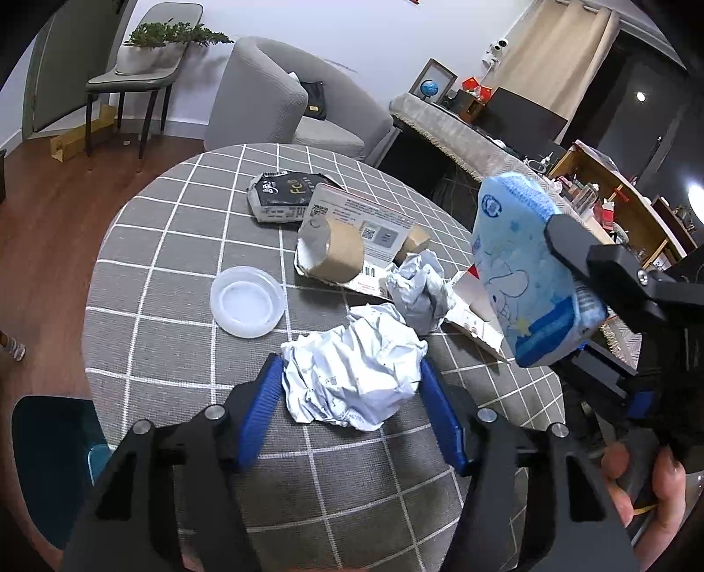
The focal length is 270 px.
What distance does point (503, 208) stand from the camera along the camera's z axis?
0.10 meters

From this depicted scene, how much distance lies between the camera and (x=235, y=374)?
113 millimetres

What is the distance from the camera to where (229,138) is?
81.6 cm

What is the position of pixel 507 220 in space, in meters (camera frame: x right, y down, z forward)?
(0.064, -0.029, 0.094)

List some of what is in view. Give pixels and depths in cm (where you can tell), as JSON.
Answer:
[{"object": "wooden floor", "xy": [53, 211]}, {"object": "gray armchair", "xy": [282, 101], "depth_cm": 62.8}, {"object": "small potted plant", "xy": [163, 41]}, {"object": "gray chair", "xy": [132, 83]}, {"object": "round tabletop", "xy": [145, 282], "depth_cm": 11.5}, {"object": "blue globe", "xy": [428, 87], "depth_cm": 124.6}]

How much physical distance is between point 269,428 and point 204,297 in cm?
7.5

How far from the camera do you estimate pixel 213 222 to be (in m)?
0.17

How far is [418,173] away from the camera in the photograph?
5.177ft

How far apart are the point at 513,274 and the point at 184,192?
220mm

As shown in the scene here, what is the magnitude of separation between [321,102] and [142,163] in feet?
2.97

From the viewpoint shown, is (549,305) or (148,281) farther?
(148,281)

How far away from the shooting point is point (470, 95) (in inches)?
49.29

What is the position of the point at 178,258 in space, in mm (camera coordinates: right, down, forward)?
(-101, -20, 135)

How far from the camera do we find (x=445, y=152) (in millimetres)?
1080

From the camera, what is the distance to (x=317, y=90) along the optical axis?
105.9 centimetres

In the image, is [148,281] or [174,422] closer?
[174,422]

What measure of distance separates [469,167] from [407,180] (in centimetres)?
68.6

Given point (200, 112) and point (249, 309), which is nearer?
point (249, 309)
